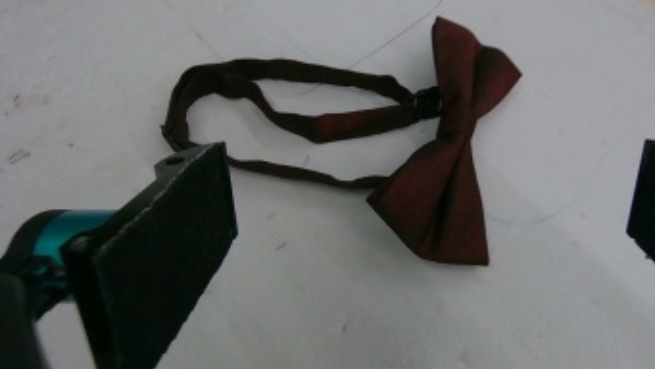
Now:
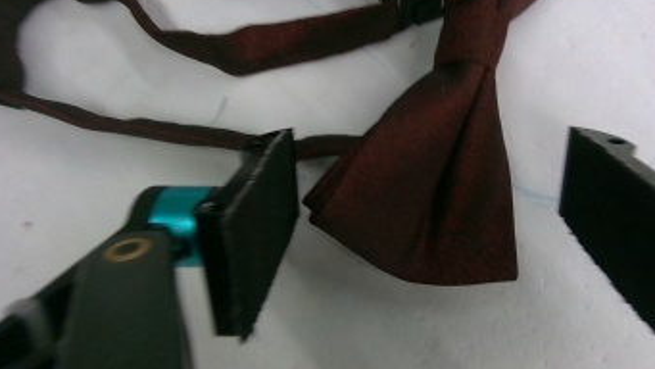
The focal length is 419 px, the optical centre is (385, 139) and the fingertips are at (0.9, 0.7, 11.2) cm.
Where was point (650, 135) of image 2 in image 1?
[567, 187]
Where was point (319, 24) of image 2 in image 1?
[369, 114]
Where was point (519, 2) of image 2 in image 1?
[484, 106]
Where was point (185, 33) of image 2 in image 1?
[290, 116]
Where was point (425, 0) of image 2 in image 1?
[429, 105]
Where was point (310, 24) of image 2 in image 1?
[363, 114]
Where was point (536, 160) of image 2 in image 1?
[499, 199]
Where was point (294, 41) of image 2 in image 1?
[353, 124]
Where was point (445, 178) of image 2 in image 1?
[444, 197]
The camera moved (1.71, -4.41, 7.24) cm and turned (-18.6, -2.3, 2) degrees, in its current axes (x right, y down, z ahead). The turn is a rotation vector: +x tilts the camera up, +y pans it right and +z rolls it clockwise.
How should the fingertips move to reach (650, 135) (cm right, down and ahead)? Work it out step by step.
In image 1: (567, 187)
Lens distortion: small
With the camera's turn undone = (567, 187) rotated by (18.6, 2.3, -2) degrees = (590, 42)
Shift in y = 42 - 135 = -93 px
Pixels from centre = 42 - 139 = -97 px
Depth = (focal length * move down - pixels from centre * move ahead) / shift = (419 * (-4.41) - (-97) * 7.24) / (-93) = (-1847.79 - (-702.28)) / (-93) = -1145.51 / (-93) = 12.3 cm
Right of the camera = (x - centre x) * depth / focal length = (650 - 385) * 12.3 / 419 = 7.8 cm
Down from the camera = (y - centre y) * depth / focal length = (135 - 139) * 12.3 / 419 = -0.1 cm
Offset = (right, down, depth) - fingertips = (7.8, -0.1, 12.3) - (0.9, 0.7, 11.2) = (6.9, -0.8, 1.1) cm
If I closed now, would that point be between the fingertips? no
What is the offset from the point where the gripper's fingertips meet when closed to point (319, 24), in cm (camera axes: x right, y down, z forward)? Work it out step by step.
In image 1: (369, 114)
Lens distortion: small
With the camera's turn undone = (369, 114) rotated by (18.6, 2.3, -2) degrees = (382, -30)
Shift in x = 382 - 319 = 63 px
Pixels from centre = 382 - 385 = -3 px
Depth = (focal length * move right - pixels from centre * move ahead) / shift = (419 * 1.71 - (-3) * 7.24) / 63 = (716.49 - (-21.72)) / 63 = 738.21 / 63 = 11.7 cm
Right of the camera = (x - centre x) * depth / focal length = (319 - 385) * 11.7 / 419 = -1.8 cm
Down from the camera = (y - centre y) * depth / focal length = (24 - 139) * 11.7 / 419 = -3.2 cm
Offset = (right, down, depth) - fingertips = (-1.8, -3.2, 11.7) - (0.9, 0.7, 11.2) = (-2.7, -3.9, 0.5) cm
If I closed now, would that point be between the fingertips? no
